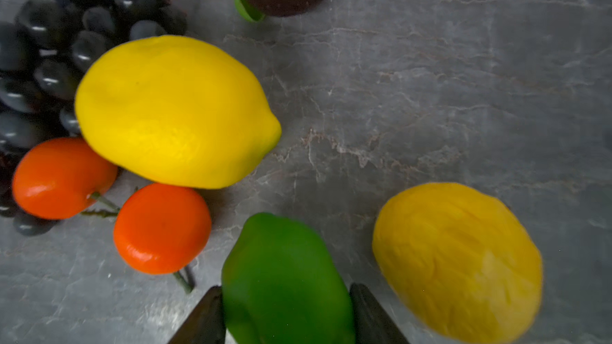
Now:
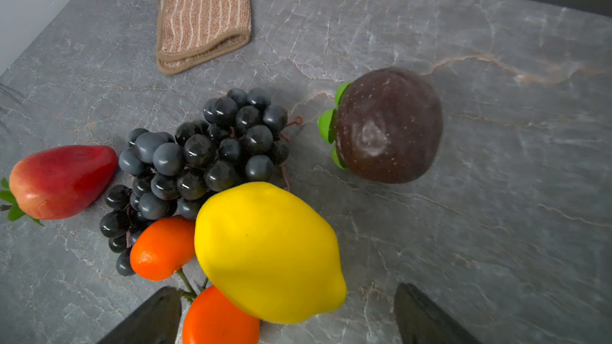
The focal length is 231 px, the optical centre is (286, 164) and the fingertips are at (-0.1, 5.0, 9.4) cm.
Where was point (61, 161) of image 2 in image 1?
out of view
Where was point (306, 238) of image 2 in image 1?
[216, 70]
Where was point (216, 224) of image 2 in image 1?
[97, 90]
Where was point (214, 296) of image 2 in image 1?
[142, 193]
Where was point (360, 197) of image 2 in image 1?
[280, 52]
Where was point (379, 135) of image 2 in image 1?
out of view
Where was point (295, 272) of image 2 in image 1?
[211, 109]
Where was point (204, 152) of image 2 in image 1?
[57, 24]
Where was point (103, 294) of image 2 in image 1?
[20, 270]
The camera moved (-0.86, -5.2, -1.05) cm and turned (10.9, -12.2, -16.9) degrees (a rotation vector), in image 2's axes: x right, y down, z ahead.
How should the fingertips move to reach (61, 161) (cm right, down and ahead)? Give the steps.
Match in image 1: out of view, so can't triangulate
Depth ≈ 19.9 cm
Right of the camera = (x - centre x) × depth / focal length = (61 - 286) × 19.9 / 231 = -19.4 cm
Down from the camera = (y - centre y) × depth / focal length = (161 - 164) × 19.9 / 231 = -0.3 cm
Offset = (right, down, depth) - fingertips = (-19.4, -0.3, 19.9) - (-0.1, 5.0, 9.4) = (-19.3, -5.3, 10.5) cm
Between the fingers? no
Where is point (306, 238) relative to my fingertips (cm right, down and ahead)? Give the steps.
Match in image 1: (216, 70)
Lens distortion: small
Corrected for the turn = (216, 70) rotated by (-10.9, 12.2, 16.9) degrees = (290, 112)
Parallax in y = 112 - 238 = -126 px
Pixels from centre = 112 - 164 = -52 px
Depth = (focal length × move down - pixels from centre × move ahead) / parallax = (231 × (-5.2) - (-52) × (-1.05)) / (-126) = (-1201.2 - 54.6) / (-126) = -1255.8 / (-126) = 10.0 cm
Right of the camera ≈ 0.9 cm
Down from the camera ≈ 3.0 cm
Offset = (right, down, depth) - fingertips = (0.9, 3.0, 10.0) - (-0.1, 5.0, 9.4) = (1.0, -2.0, 0.6) cm
Between the fingers? maybe
